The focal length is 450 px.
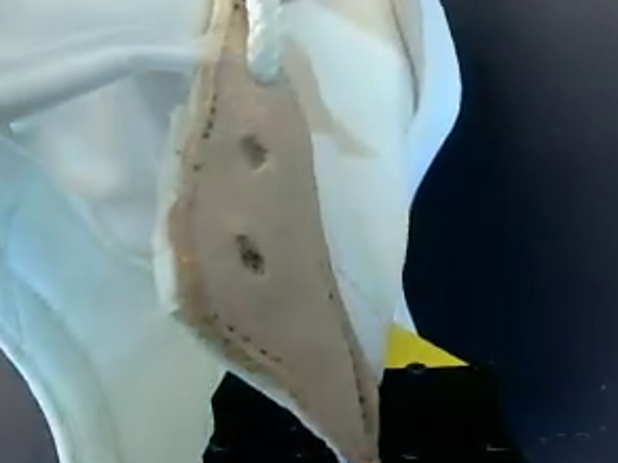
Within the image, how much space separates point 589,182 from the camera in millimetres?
164

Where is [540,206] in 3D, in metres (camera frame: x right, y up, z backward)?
(0.099, 0.008, -0.173)

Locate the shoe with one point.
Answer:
[147,104]

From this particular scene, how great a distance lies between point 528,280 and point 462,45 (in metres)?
0.12

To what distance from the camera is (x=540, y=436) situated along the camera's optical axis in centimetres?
16.3

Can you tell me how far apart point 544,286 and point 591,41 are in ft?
0.39

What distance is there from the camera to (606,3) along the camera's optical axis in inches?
6.33

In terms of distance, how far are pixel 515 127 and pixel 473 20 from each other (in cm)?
6.1

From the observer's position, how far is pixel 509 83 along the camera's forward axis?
0.597 feet

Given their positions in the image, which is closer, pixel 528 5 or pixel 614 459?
pixel 614 459

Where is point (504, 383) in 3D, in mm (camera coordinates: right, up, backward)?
(82, -69, -174)

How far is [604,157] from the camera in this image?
6.33 inches

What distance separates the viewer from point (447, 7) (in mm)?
198

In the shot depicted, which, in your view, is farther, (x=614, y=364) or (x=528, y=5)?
(x=528, y=5)

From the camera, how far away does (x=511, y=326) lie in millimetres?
175

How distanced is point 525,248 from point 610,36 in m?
0.11

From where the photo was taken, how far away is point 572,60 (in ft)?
0.55
